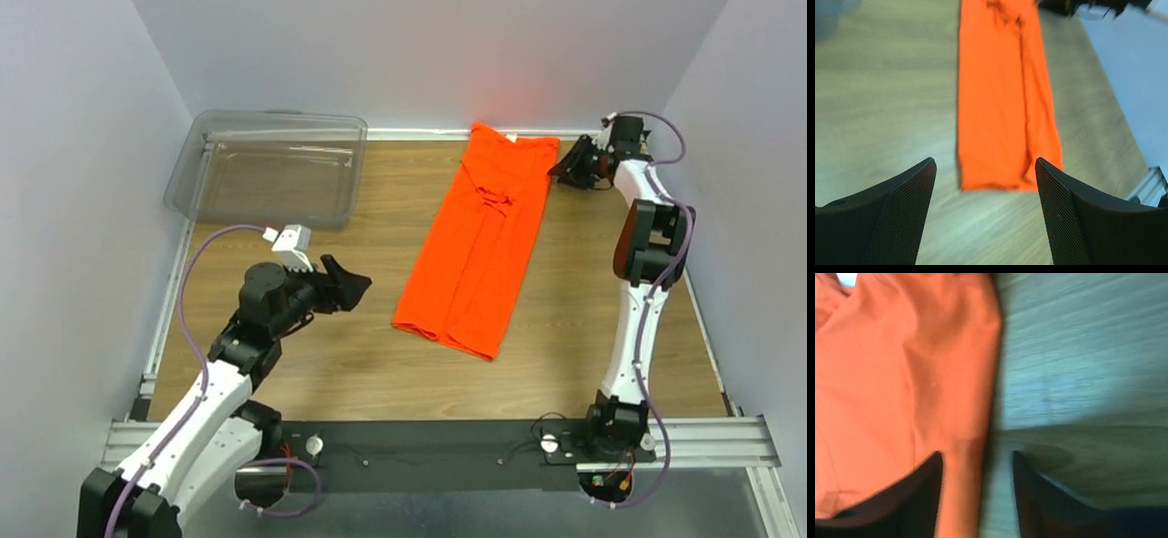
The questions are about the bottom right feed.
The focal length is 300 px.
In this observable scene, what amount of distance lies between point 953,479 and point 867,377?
103mm

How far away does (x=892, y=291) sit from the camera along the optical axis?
0.178 meters

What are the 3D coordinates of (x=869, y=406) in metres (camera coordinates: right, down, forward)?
(-0.092, 0.001, 0.224)

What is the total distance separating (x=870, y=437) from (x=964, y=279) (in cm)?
14.7

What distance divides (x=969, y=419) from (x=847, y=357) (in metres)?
0.126

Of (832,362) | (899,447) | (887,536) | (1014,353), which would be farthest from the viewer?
(832,362)

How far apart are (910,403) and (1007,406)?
7.0cm

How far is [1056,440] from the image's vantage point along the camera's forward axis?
0.141 m

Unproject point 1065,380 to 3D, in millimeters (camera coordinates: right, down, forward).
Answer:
(33, -11, 134)

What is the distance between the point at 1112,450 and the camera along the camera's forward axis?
126mm

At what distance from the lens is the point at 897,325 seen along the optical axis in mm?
184

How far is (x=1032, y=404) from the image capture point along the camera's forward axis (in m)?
0.146

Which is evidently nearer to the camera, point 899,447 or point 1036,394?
point 1036,394

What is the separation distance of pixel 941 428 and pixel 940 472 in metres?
0.049

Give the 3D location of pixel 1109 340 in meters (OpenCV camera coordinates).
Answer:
(0.047, -0.026, 0.121)

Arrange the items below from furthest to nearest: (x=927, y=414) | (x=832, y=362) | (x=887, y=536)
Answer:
1. (x=832, y=362)
2. (x=927, y=414)
3. (x=887, y=536)

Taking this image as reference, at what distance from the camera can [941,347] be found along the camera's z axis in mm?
165

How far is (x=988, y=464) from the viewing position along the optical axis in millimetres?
169

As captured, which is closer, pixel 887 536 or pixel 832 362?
pixel 887 536

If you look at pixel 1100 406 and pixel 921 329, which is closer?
pixel 1100 406

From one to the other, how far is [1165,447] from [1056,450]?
46 mm

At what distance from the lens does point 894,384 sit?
19.9 centimetres

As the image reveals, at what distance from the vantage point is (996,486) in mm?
169
